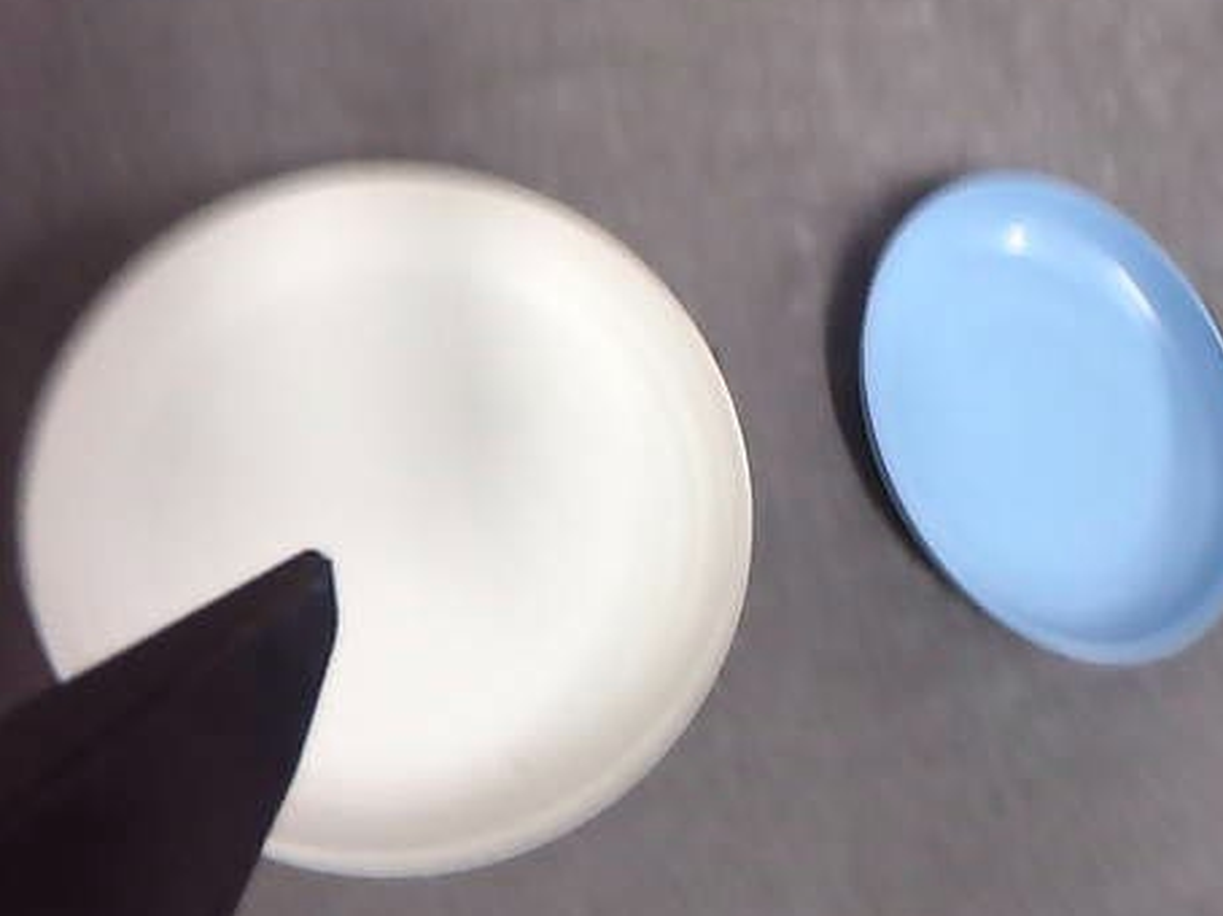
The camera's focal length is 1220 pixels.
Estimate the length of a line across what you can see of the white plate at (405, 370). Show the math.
Real span ≈ 20.5 cm
Edges: (124, 271), (671, 742)
Apparent span = sqrt((671 - 124)^2 + (742 - 271)^2) = 722 px
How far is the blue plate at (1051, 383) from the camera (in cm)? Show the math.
Real span ≈ 19.8 cm
Edges: (945, 190), (1176, 650)
Apparent span = sqrt((1176 - 945)^2 + (650 - 190)^2) = 515 px
Distance from the camera = focal length * real span / apparent span = 1220 * 19.8 / 515 = 46.9 cm
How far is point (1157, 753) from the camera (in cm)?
47.6
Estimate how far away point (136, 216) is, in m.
0.367
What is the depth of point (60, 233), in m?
0.355
